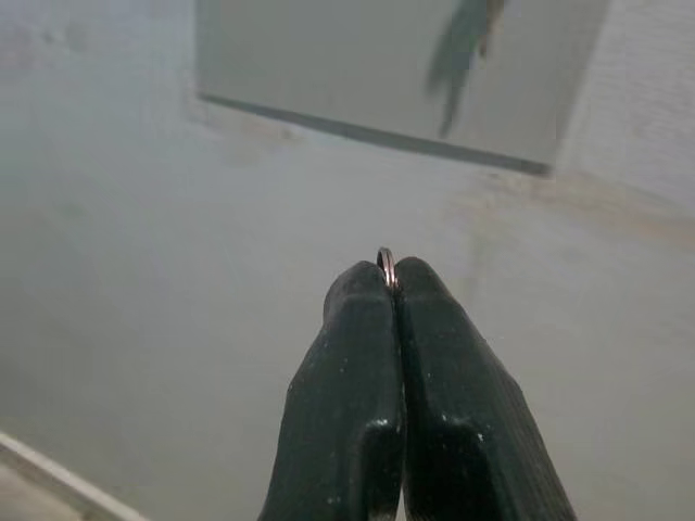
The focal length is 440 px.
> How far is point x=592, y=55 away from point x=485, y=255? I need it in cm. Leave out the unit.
14.5
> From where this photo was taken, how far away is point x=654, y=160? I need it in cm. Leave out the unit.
26.9
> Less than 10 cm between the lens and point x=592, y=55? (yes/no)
No
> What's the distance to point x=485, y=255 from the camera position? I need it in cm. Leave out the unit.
32.8
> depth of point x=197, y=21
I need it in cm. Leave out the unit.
34.7
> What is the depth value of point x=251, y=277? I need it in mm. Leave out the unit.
417
